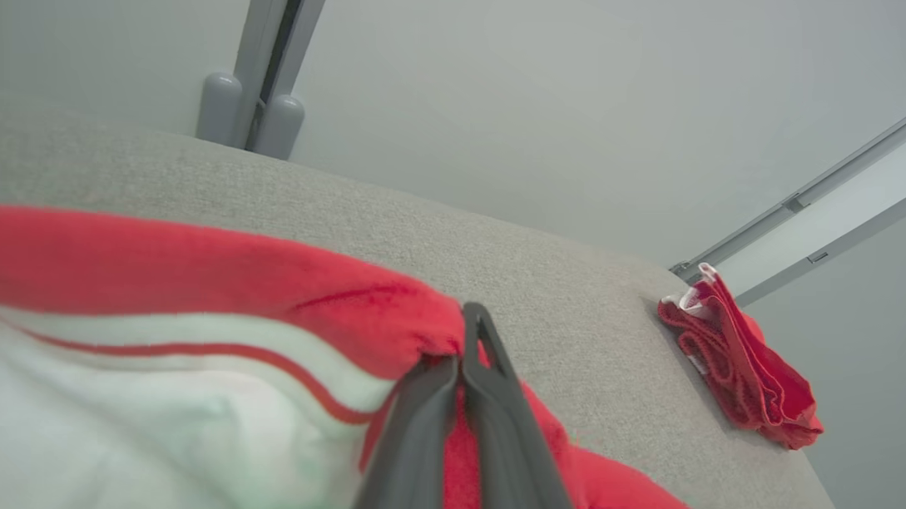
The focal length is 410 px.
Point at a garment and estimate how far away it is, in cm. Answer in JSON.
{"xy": [759, 389], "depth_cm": 33.1}
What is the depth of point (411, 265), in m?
0.254
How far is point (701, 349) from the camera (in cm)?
38.3
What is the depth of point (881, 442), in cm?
80.3
